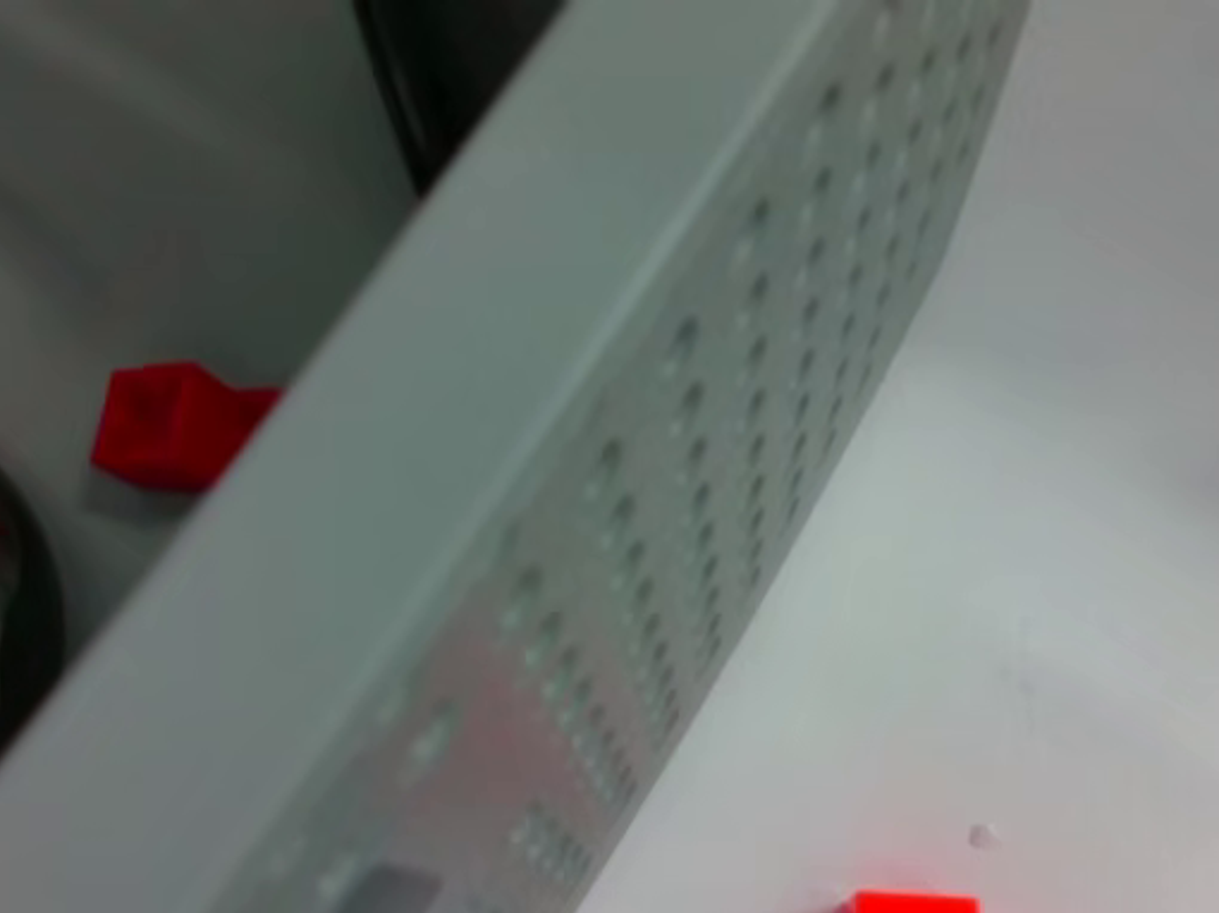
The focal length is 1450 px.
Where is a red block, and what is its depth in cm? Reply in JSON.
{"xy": [173, 424], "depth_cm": 21.4}
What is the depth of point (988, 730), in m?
0.21
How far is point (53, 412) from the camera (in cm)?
23.2
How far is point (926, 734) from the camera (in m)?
0.21
